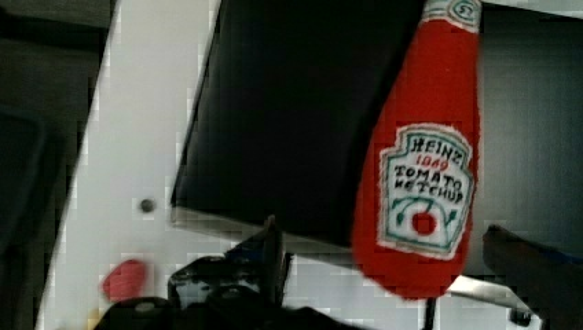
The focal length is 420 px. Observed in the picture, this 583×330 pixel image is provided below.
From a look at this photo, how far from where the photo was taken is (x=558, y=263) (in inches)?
4.97

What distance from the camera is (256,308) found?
0.10 m

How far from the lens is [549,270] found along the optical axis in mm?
128

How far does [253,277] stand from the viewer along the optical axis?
4.44 inches

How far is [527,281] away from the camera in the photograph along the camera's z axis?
140 millimetres
